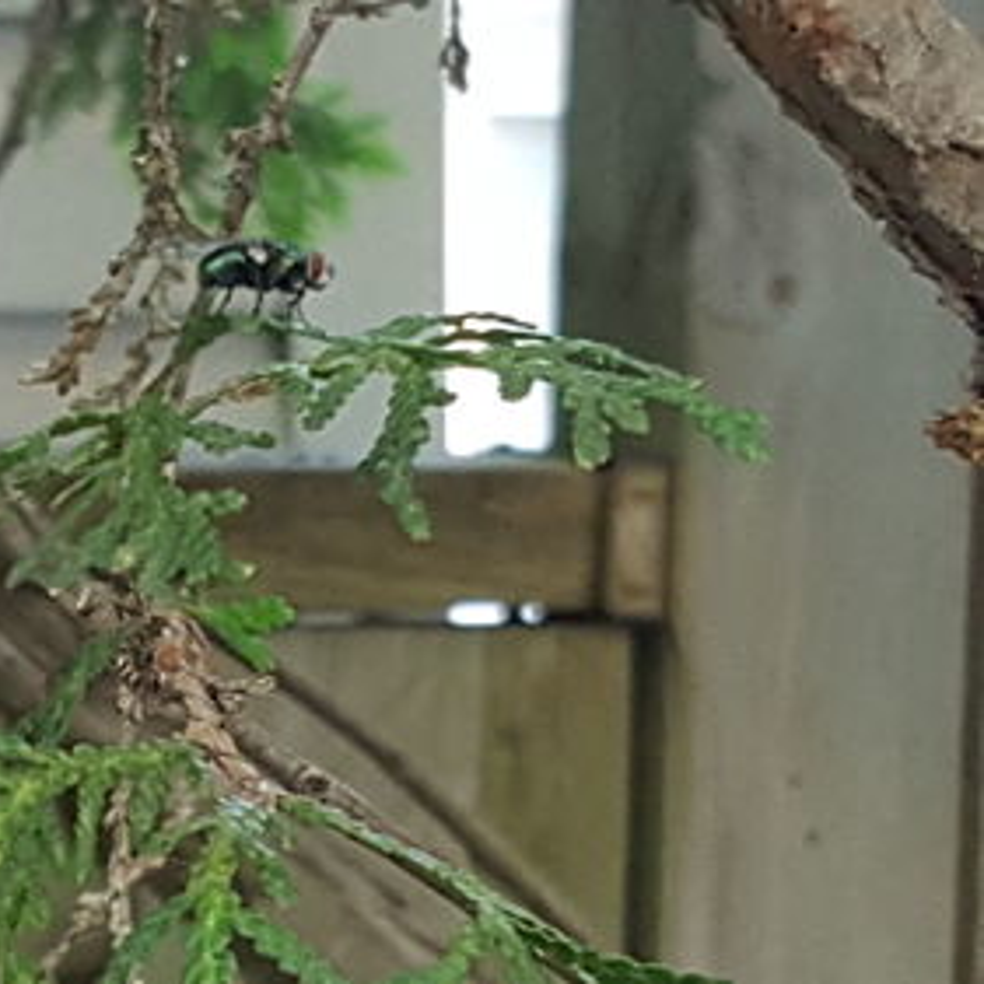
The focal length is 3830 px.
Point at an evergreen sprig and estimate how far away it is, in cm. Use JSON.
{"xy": [516, 372], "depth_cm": 27.3}
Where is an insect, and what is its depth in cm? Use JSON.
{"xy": [264, 271], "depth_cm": 30.1}
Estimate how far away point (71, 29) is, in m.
0.479
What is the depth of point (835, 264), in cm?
47.5
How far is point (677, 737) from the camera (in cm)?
49.2
